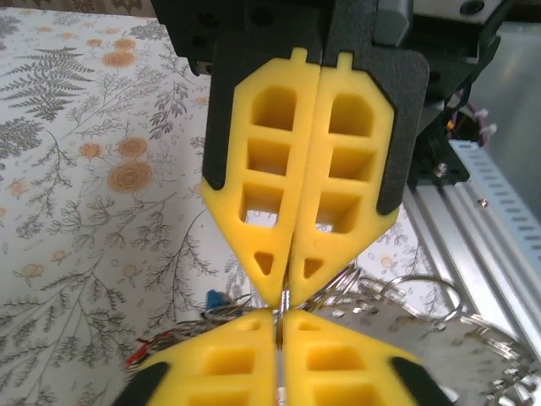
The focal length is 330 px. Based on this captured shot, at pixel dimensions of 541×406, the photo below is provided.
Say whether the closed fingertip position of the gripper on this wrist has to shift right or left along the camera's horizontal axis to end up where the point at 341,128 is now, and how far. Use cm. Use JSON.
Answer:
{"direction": "right", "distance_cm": 1.7}

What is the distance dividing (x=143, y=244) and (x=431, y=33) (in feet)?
0.770

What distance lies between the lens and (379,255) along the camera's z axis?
0.907 feet

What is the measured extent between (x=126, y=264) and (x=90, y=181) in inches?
3.80

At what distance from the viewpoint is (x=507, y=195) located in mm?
339

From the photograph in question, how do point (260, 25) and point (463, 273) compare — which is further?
point (463, 273)

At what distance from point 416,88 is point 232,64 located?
4.4 centimetres

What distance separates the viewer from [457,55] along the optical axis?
10.4 cm

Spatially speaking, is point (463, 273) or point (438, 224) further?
point (438, 224)

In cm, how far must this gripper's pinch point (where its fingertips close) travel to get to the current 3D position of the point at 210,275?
16.4

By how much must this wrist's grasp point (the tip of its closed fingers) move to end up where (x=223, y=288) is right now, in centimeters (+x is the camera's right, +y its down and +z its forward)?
(-3.9, 2.9, 14.9)

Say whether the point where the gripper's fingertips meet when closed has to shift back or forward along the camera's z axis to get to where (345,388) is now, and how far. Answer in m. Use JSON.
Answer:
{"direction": "back", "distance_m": 0.035}

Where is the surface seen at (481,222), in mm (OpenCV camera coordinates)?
(199, 18, 313)

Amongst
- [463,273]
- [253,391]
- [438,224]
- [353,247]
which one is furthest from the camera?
[438,224]

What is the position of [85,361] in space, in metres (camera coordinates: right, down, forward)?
(-0.117, 0.098, 0.203)

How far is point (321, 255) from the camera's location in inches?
3.26

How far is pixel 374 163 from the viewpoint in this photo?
80 millimetres

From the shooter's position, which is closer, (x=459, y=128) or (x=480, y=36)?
(x=480, y=36)

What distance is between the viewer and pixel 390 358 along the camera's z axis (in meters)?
0.064

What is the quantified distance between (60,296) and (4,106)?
0.245 meters

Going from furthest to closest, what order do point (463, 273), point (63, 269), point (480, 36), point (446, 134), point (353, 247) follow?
1. point (446, 134)
2. point (463, 273)
3. point (63, 269)
4. point (480, 36)
5. point (353, 247)

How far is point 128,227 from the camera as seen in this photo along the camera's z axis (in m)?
0.267

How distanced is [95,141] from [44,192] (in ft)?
0.236

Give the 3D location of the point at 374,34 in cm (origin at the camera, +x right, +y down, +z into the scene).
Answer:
(2.4, -4.0, 7.8)

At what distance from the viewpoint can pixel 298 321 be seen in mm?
81

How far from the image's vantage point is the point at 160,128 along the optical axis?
349mm

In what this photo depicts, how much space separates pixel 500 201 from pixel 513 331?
5.56 inches
